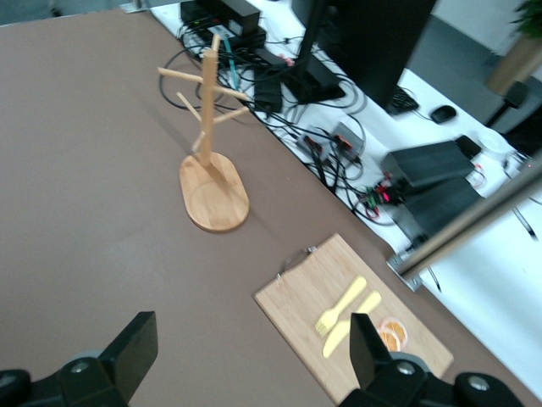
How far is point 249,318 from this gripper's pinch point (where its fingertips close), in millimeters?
468

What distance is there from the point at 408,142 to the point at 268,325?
70.9cm

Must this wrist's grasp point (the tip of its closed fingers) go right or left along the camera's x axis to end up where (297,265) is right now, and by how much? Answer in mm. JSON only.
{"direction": "right", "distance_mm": 59}

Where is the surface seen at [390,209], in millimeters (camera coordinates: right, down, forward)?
(298, 5, 834)

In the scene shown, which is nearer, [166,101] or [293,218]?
[293,218]

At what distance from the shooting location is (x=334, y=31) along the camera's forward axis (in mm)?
916

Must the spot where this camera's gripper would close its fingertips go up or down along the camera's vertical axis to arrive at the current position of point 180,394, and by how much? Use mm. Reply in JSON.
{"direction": "down", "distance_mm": 237}

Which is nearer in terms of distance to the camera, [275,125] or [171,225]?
[171,225]

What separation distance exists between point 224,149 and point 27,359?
1.835ft

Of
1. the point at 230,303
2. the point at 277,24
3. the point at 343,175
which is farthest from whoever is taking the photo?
the point at 277,24

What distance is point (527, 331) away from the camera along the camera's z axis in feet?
2.374

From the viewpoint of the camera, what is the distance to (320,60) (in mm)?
1085

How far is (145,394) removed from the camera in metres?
0.510

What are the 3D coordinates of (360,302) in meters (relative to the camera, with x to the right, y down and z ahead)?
(0.172, 0.188, 0.649)

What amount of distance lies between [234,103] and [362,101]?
0.430 metres

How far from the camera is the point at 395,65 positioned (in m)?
0.787

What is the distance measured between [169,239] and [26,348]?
281 millimetres

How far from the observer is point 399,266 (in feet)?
2.314

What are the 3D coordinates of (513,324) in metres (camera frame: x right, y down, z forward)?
(0.536, 0.261, 0.727)

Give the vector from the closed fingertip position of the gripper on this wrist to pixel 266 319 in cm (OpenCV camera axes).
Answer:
(-0.3, 14.8, 45.0)

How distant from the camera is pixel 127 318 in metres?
0.566

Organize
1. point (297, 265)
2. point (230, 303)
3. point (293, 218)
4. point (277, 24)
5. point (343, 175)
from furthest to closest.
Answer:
point (277, 24) → point (343, 175) → point (293, 218) → point (297, 265) → point (230, 303)

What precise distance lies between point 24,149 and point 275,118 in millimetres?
606

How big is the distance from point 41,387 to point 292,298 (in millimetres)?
549

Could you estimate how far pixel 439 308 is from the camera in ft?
2.294

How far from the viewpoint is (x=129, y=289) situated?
1.943 ft

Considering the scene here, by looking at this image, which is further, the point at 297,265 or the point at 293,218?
the point at 293,218
